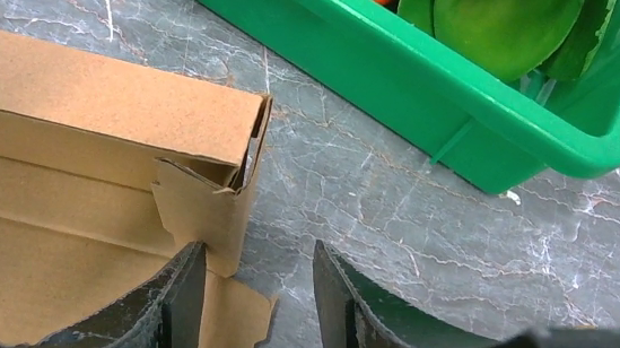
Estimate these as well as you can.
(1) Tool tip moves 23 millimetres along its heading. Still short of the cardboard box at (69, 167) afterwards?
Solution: yes
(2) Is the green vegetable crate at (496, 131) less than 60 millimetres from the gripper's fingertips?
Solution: no
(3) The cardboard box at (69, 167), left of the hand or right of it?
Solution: Relative to my fingers, the cardboard box at (69, 167) is on my left.
